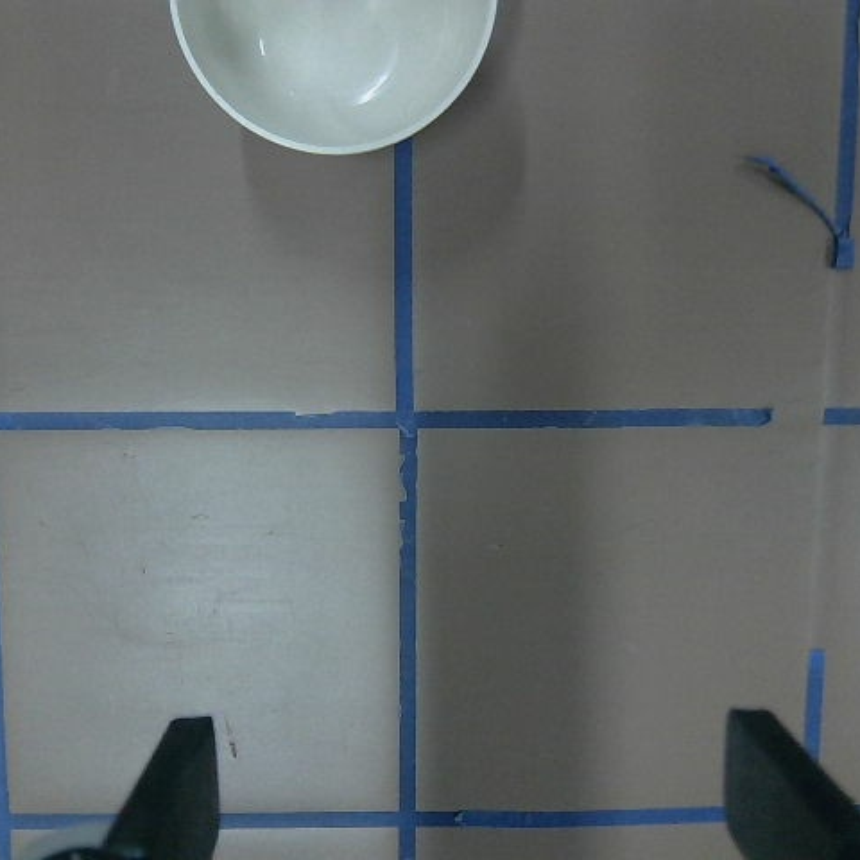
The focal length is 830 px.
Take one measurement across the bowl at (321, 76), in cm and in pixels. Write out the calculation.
Physical size ≈ 12.6 cm
Opposite edges: (196, 77), (472, 77)
Size in the image = 472 − 196 = 276 px
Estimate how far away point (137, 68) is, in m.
0.44
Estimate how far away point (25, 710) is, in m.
0.48
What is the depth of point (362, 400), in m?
0.47
